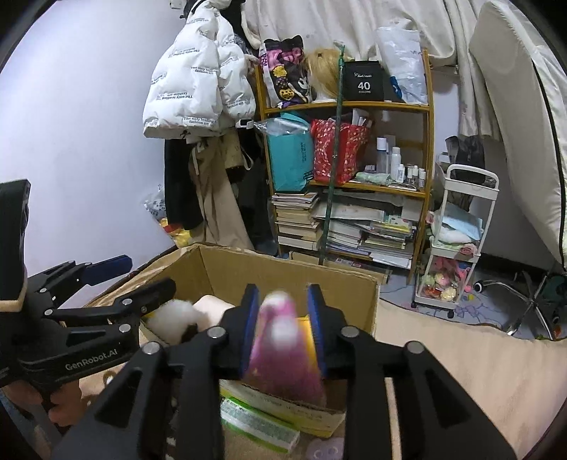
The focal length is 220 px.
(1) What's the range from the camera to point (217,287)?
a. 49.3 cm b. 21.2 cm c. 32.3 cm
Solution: c
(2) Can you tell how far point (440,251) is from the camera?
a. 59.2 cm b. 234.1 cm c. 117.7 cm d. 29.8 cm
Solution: a
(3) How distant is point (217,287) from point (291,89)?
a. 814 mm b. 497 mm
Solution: a
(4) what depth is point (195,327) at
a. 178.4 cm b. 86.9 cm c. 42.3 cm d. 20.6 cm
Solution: d
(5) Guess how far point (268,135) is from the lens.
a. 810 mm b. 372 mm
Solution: a
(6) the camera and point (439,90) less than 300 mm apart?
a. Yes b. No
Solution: b
